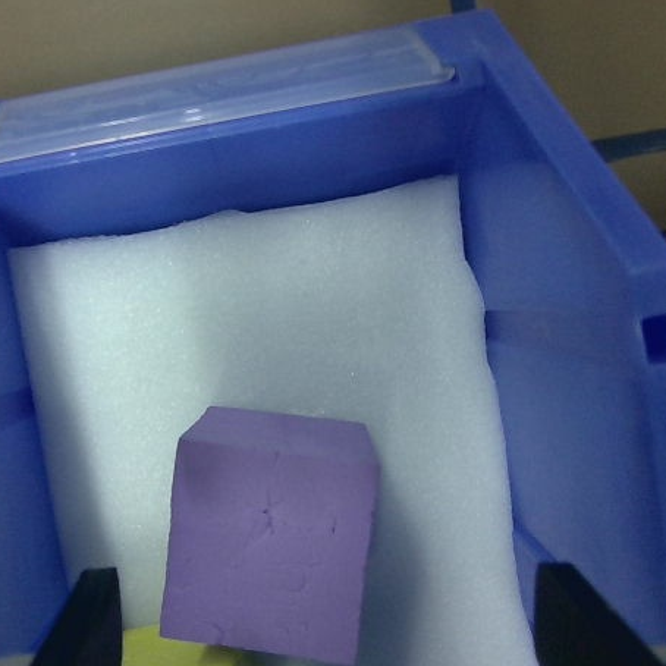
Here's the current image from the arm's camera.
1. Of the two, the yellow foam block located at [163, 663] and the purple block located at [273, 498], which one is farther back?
the yellow foam block
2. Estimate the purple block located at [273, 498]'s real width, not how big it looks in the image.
0.056 metres
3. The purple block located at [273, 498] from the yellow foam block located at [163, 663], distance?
0.082 metres
